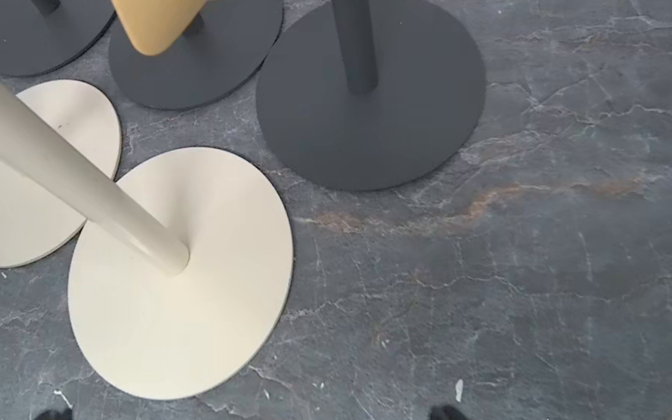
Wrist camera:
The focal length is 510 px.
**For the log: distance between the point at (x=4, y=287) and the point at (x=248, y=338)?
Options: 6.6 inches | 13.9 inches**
6.6 inches

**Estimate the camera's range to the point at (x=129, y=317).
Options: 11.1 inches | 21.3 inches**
11.1 inches

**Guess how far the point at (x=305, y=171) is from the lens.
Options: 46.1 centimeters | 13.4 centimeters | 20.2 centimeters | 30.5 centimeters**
30.5 centimeters

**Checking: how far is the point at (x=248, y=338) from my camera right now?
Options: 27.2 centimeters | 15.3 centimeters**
27.2 centimeters

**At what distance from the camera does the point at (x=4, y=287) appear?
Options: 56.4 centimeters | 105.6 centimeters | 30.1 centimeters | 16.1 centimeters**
30.1 centimeters

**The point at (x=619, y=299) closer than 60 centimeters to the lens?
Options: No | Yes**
Yes

